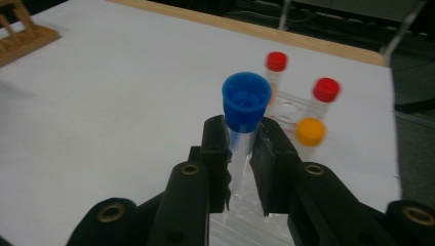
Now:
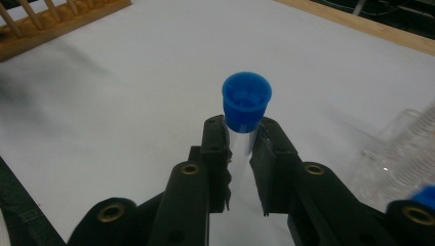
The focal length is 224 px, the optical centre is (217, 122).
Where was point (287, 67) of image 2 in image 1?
[200, 72]
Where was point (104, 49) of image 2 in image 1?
[36, 80]
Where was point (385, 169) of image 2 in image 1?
hidden
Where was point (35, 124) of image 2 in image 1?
out of view
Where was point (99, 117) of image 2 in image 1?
[35, 137]
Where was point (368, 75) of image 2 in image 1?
[263, 69]
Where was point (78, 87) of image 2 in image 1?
[13, 115]
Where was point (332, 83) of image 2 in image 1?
hidden
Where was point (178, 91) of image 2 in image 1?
[107, 105]
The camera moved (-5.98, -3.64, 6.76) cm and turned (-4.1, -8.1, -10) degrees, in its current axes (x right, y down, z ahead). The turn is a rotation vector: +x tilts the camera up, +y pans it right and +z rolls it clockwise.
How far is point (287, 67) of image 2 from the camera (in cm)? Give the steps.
Match in image 1: (200, 72)
Lens distortion: small
Without the rotation = (200, 72) rotated by (4.1, 8.1, 10) degrees = (242, 55)
Disparity in x = 242 − 287 = -45 px
Pixels from centre = 242 − 217 = 25 px
Depth = (focal length × move right − pixels from centre × move ahead) ÷ disparity = (224 × (-5.98) − 25 × 6.76) ÷ (-45) = (-1339.52 − 169) ÷ (-45) = -1508.52 ÷ (-45) = 33.5 cm
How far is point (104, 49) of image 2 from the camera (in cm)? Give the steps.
Match in image 1: (36, 80)
Lens distortion: small
Without the rotation = (36, 80) rotated by (4.1, 8.1, 10) degrees = (90, 42)
Disparity in x = 90 − 104 = -14 px
Pixels from centre = 90 − 217 = -127 px
Depth = (focal length × move right − pixels from centre × move ahead) ÷ disparity = (224 × (-5.98) − (-127) × 6.76) ÷ (-14) = (-1339.52 − (-858.52)) ÷ (-14) = -481 ÷ (-14) = 34.4 cm
